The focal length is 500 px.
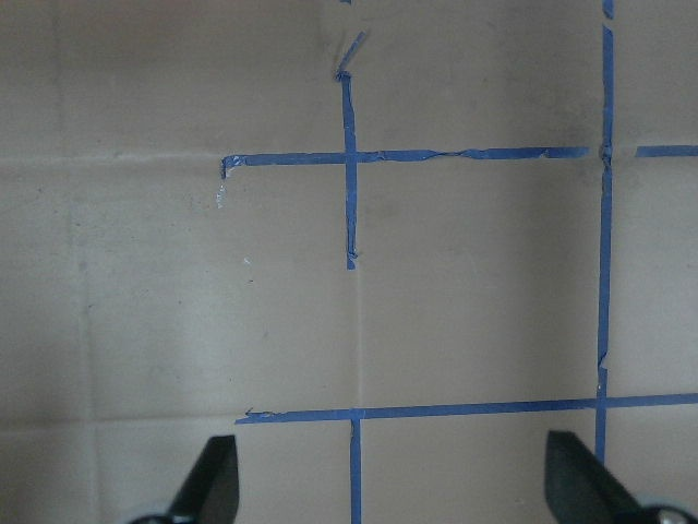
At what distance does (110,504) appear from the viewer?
478mm

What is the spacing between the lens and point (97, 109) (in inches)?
17.46

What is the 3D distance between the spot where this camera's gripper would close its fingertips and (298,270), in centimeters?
31.7

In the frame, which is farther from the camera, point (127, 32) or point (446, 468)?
point (446, 468)

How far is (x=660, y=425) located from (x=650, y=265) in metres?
0.160

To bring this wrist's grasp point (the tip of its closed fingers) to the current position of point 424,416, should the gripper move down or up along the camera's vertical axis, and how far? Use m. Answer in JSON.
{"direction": "down", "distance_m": 0.092}

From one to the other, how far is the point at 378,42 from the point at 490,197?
17.2 cm

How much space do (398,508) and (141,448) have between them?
0.253 m

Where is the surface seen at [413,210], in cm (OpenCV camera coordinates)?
(5.4, -4.5, 46.6)

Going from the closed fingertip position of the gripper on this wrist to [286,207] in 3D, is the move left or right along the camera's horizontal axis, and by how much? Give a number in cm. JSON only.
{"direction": "left", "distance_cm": 7.4}

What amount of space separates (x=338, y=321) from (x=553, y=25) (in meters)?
0.334

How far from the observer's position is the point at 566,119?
1.525ft

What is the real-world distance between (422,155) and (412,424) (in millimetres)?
254

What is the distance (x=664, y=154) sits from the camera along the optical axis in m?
0.472

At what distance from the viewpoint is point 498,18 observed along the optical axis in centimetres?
45.3

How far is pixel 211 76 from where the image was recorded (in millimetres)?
446

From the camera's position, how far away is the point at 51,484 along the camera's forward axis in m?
0.474

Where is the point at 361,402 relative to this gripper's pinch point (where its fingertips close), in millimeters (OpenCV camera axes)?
(-5, 77, 321)

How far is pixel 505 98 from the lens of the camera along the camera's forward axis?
0.461 meters

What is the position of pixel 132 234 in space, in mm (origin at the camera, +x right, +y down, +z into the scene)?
(-202, -22, 455)

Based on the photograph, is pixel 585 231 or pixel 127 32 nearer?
pixel 127 32

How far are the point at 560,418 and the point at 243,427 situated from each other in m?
0.305

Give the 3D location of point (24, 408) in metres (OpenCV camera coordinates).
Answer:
(-0.307, 0.139, 0.465)

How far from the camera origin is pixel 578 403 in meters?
0.490
